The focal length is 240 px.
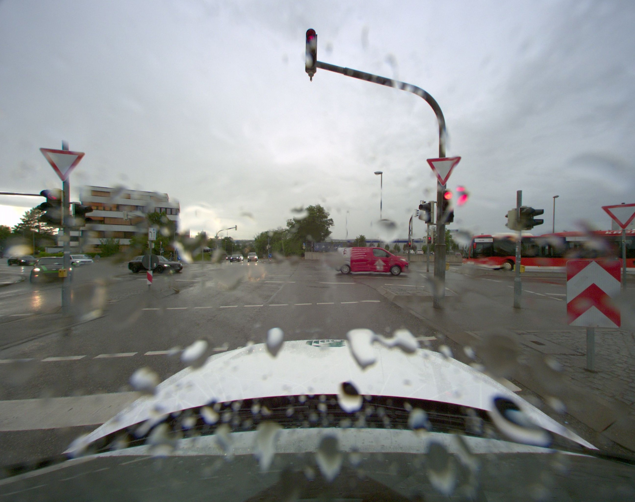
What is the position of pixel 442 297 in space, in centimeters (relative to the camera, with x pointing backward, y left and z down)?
(-746, -378, 149)

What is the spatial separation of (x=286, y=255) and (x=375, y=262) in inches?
2350

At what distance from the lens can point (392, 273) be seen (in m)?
16.0

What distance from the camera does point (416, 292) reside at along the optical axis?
7.89 meters

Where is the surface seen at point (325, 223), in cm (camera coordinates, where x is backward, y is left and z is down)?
(-5173, -84, -553)

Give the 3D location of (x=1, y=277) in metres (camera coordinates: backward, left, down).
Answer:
(-16.16, 21.79, 1.87)

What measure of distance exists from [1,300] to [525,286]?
50.7ft

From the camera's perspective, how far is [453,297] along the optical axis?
753 cm

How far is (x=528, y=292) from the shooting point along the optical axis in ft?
9.74

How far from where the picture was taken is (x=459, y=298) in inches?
294

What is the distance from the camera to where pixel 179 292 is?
30.4ft

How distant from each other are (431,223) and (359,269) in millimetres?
9758

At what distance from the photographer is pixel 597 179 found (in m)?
7.26

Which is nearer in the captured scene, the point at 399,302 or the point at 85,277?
the point at 399,302

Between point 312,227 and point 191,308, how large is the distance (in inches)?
1701

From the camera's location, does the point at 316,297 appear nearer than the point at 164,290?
Yes

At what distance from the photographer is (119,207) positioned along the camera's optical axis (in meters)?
56.5

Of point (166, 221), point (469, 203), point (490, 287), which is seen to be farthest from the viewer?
point (166, 221)

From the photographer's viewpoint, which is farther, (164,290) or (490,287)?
(490,287)

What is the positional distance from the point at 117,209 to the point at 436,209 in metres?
72.1

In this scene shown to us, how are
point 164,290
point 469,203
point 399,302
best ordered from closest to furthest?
point 469,203 → point 399,302 → point 164,290

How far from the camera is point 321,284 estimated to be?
10.9 metres

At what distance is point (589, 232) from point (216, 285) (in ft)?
84.3
